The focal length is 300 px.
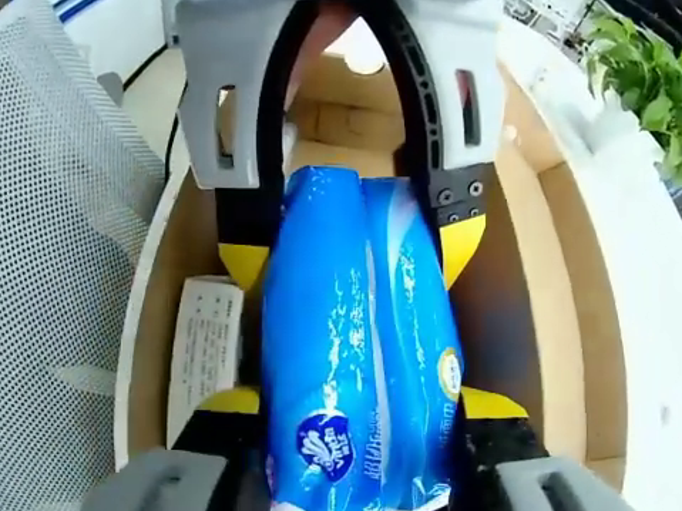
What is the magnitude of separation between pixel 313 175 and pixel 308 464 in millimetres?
94

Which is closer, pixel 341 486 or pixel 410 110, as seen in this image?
pixel 341 486

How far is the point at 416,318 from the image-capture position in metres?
0.089

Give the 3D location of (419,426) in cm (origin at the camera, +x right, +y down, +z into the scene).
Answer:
(2.2, 4.9, 7.4)

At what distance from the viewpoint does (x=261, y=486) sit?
6.6 cm

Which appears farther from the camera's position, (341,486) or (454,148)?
(454,148)

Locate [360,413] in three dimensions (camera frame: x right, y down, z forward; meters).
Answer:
(0.005, 0.043, 0.073)

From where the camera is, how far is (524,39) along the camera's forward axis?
73.6 cm

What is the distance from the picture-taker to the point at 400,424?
7.5cm

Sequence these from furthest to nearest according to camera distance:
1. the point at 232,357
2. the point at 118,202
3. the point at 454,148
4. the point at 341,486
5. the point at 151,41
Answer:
1. the point at 151,41
2. the point at 118,202
3. the point at 232,357
4. the point at 454,148
5. the point at 341,486

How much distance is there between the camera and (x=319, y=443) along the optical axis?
67 mm

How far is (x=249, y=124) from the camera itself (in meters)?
0.081

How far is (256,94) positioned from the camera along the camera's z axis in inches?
2.99

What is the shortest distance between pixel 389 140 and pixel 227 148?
18.7cm

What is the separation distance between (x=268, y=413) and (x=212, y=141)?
8.4 centimetres

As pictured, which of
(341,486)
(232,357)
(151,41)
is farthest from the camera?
(151,41)

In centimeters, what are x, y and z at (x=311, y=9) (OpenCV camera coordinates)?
(-1.1, -7.6, 6.9)

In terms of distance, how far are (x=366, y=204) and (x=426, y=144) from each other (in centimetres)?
3.0

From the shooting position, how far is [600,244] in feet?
0.640

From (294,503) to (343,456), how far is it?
0.023 m

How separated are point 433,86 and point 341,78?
5.71 inches

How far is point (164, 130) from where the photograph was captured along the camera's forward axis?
1.234 m

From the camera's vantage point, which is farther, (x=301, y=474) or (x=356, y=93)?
(x=356, y=93)
